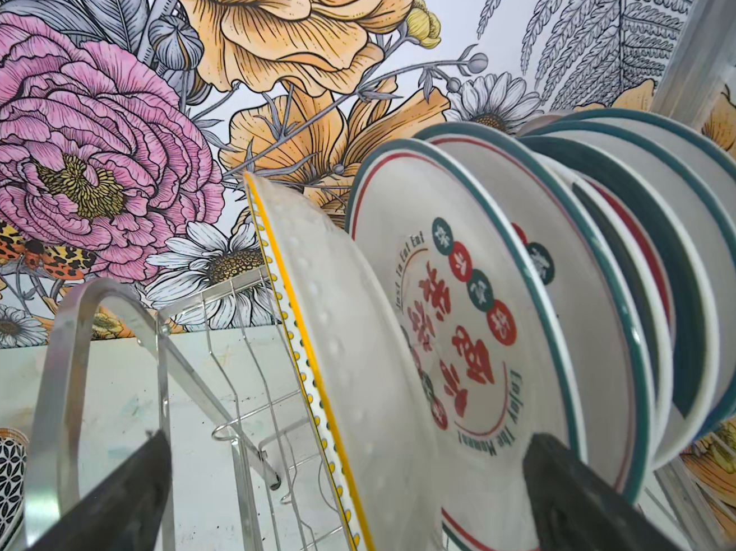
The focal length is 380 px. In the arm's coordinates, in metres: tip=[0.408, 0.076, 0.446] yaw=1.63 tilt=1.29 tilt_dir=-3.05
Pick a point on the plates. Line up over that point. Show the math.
Plates: at (637, 264)
Going straight down, the gripper lands at: (344, 456)
Gap right in the image ≈ 0.109 m
Gap up in the image ≈ 0.062 m
Image right, in the arm's axes = (cos(yaw), sin(yaw)) = (cos(1.63), sin(1.63)) = (-0.059, 0.998)
Image up, in the arm's axes = (-sin(yaw), cos(yaw)) = (-0.998, -0.059)
Move = gap right × image right + gap up × image up = 0.109 × (-0.059, 0.998) + 0.062 × (-0.998, -0.059) = (-0.068, 0.105) m
Goal = tip + move = (0.408, 0.076) + (-0.068, 0.105) = (0.340, 0.181) m
Distance to move = √((-0.068)² + 0.105²) = 0.125 m
Lined up before the move (within 0.02 m)? 0.125 ≥ 0.02, so no
